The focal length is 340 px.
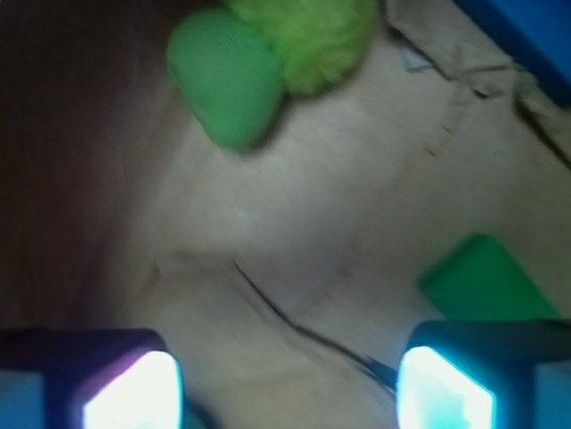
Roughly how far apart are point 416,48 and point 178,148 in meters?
0.091

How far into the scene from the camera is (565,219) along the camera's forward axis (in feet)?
0.394

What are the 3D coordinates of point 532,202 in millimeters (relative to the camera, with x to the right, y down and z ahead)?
(90, -5, 121)

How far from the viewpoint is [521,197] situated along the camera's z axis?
12.1 cm

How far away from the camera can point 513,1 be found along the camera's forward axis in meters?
0.104

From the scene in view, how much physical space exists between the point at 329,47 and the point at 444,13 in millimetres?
52

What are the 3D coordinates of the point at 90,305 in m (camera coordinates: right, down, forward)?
(-0.074, 0.034, 0.124)

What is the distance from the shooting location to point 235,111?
0.328ft

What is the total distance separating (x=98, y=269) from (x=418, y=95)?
0.433 ft

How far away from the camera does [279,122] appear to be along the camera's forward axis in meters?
0.124

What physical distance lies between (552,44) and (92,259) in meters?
0.174

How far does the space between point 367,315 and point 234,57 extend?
0.323ft

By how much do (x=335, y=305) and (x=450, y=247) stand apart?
47mm

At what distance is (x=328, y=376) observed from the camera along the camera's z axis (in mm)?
128

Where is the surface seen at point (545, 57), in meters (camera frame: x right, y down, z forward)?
(0.084, -0.051, 0.105)

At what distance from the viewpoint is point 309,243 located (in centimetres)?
12.7

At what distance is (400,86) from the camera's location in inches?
4.76

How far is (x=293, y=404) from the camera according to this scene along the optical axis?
13.0 centimetres
